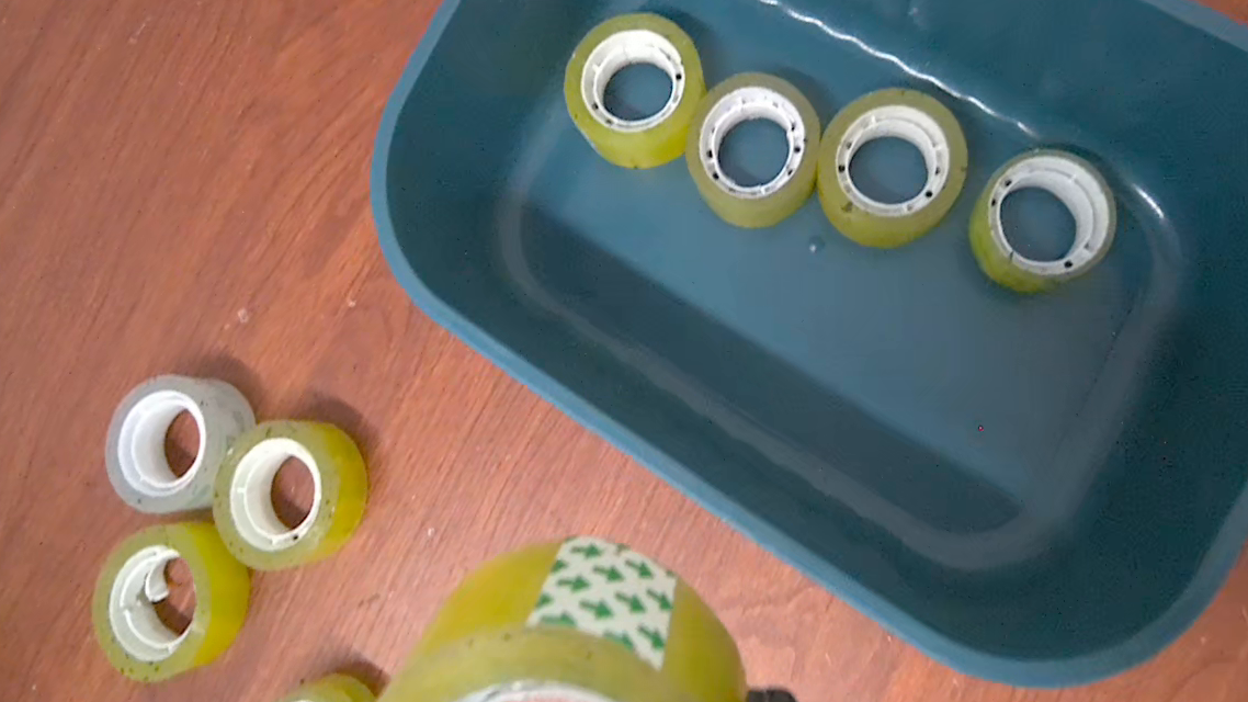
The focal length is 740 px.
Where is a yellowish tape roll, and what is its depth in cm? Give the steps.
Position in the image: (273, 544)
Endpoints: (214, 495), (366, 495)
Apparent size = 366 - 214 = 152 px
True size ≈ 5.1 cm
Distance from the camera = focal length · true size / apparent size = 740 · 5.1 / 152 = 24.8 cm
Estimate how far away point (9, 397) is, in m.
0.30
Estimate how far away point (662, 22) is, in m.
0.26
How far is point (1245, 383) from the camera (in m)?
0.19
